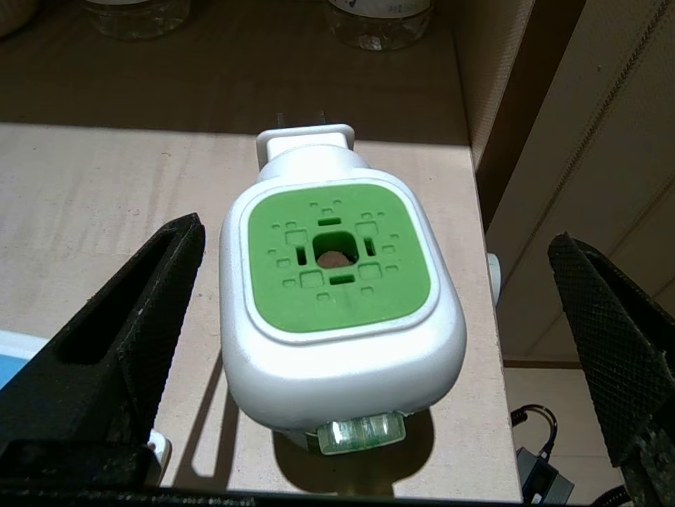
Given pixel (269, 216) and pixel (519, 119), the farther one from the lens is pixel (519, 119).
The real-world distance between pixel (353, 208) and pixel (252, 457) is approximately 8.9 cm.
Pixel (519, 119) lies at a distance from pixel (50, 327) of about 20.7 cm.
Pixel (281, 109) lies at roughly 25.2 cm from the camera.
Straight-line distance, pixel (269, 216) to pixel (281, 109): 17.0 cm.
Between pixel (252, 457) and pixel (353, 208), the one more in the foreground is pixel (353, 208).
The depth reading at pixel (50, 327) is 17.2 cm.
